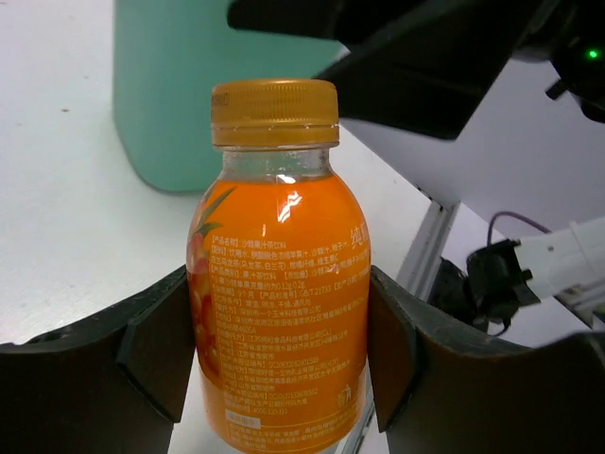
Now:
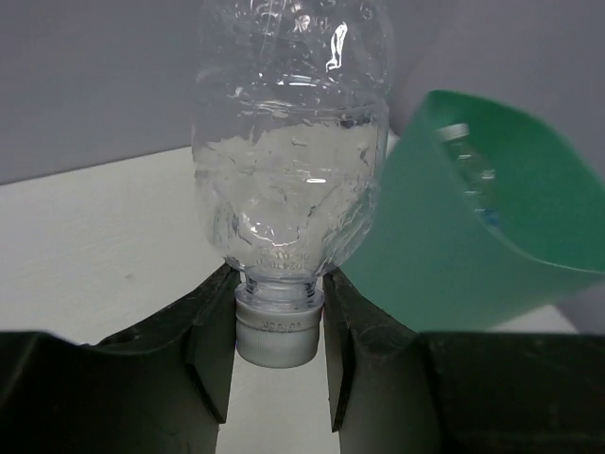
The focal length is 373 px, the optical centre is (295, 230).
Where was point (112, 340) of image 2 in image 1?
on the gripper
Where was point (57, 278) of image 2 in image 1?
out of view
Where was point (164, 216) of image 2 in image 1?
out of view
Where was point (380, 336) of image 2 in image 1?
on the gripper
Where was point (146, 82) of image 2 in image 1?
out of view
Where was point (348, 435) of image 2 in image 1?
on the gripper
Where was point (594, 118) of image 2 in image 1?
out of view
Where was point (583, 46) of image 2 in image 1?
out of view
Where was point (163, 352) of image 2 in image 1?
on the gripper
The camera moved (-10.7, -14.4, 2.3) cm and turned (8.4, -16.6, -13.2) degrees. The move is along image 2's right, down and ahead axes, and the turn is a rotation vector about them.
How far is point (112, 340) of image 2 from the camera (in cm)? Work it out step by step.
Same point in image 1: it moves with the camera, so can't triangulate
Depth ≈ 7.5 cm
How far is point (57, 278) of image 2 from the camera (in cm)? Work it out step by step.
Same point in image 1: out of view, so can't triangulate
Depth ≈ 38.3 cm
